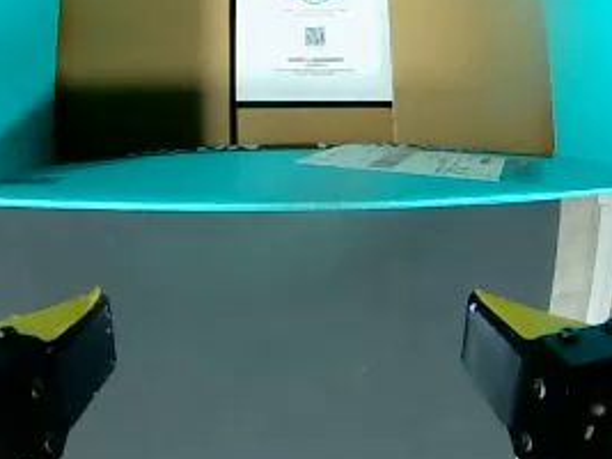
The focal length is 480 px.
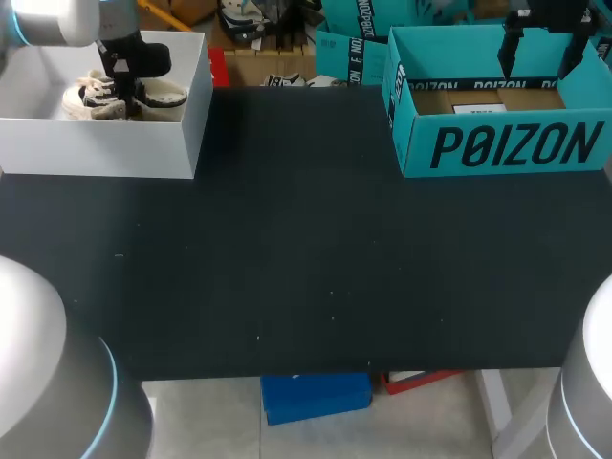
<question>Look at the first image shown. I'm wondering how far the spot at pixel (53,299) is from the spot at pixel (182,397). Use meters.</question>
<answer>0.135 m.</answer>
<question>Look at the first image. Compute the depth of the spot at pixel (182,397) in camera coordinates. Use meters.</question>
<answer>0.387 m.</answer>
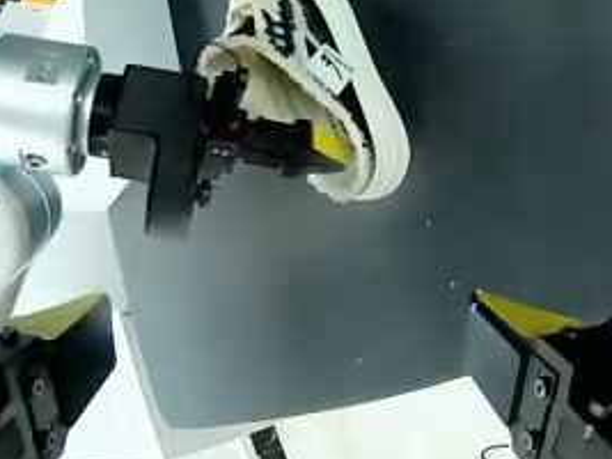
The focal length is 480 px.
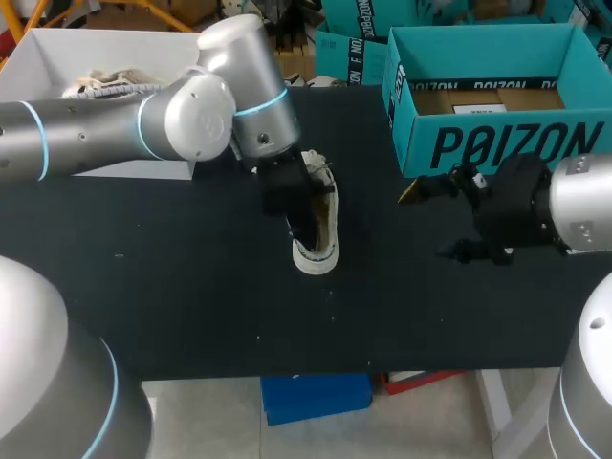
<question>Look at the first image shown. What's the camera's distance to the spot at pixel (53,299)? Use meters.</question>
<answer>0.365 m.</answer>
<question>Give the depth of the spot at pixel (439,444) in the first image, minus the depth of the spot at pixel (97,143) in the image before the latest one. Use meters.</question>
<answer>0.103 m.</answer>
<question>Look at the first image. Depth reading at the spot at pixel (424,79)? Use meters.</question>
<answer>0.332 m.</answer>
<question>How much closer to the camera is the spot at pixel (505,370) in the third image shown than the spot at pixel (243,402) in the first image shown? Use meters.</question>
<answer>0.299 m.</answer>
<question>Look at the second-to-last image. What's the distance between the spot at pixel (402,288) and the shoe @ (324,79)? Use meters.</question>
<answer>0.175 m.</answer>
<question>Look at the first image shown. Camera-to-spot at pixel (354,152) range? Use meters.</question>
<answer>0.312 m.</answer>
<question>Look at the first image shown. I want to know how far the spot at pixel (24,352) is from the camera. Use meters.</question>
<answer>0.076 m.</answer>
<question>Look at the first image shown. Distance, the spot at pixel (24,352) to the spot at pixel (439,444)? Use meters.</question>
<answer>0.417 m.</answer>
